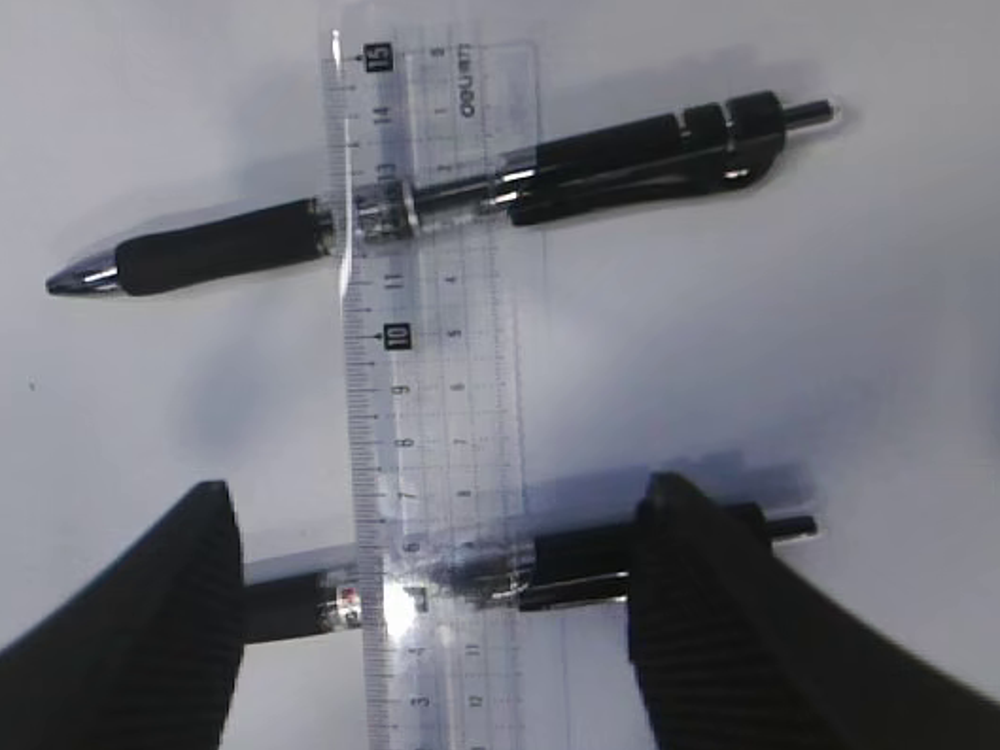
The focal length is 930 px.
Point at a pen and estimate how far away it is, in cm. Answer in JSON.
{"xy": [713, 148], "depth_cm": 16.2}
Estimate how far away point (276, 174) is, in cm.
17.9
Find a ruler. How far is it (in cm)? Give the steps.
Pixel: (428, 104)
Edge pixels: (348, 416), (516, 410)
Size in pixels = sqrt((516 - 348)**2 + (416 - 410)**2) = 168 px
True size ~ 3.3 cm
Depth = focal length * true size / size in pixels = 930 * 3.3 / 168 = 18.3 cm
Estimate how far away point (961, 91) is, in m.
0.16
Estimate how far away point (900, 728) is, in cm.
6.7
